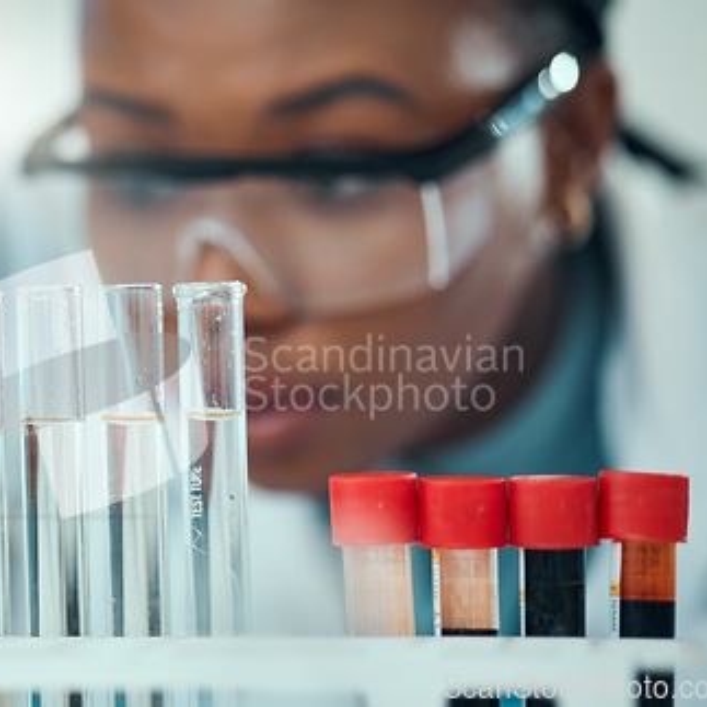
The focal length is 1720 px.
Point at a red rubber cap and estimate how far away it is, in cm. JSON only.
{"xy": [375, 508], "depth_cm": 38.9}
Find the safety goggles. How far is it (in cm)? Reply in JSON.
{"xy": [300, 209], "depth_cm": 58.4}
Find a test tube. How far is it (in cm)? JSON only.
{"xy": [215, 454], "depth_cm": 39.2}
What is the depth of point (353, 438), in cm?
58.9
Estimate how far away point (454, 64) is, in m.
0.578
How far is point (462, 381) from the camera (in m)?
0.586
